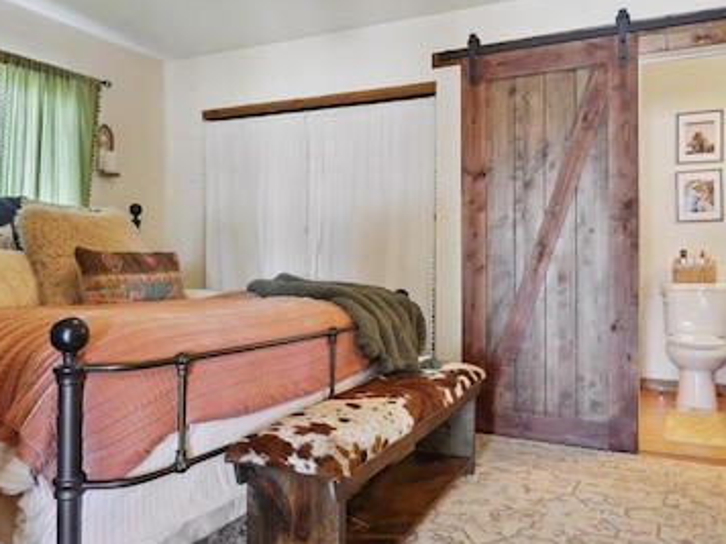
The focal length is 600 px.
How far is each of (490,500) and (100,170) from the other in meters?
3.16

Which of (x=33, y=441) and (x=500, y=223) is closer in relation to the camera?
(x=33, y=441)

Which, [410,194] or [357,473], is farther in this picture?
[410,194]

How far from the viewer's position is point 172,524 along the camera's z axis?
155 cm

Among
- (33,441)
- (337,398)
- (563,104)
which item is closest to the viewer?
(33,441)

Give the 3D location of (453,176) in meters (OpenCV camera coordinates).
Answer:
(0.54, -0.57, 3.58)

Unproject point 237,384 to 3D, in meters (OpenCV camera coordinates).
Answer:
(-0.37, 0.33, 1.75)

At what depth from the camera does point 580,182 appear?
3.26 meters

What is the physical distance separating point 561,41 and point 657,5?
0.48 metres

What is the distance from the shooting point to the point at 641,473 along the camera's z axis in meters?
2.79

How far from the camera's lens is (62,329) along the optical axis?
1.21 meters

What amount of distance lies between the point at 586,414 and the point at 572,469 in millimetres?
472

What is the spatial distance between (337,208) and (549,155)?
1.37 m

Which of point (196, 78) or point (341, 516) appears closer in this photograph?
point (341, 516)

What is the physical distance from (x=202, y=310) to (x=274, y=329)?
242 millimetres

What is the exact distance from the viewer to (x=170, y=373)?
1510mm

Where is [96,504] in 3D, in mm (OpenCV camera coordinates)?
(-623, 542, 1368)

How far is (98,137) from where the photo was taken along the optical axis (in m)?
3.90

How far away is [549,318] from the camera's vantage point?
332cm

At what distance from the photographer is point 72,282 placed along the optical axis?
2.58 metres

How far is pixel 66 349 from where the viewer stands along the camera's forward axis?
1.22 meters

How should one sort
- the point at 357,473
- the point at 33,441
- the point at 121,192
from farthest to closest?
the point at 121,192
the point at 357,473
the point at 33,441

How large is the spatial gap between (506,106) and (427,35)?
2.29 ft
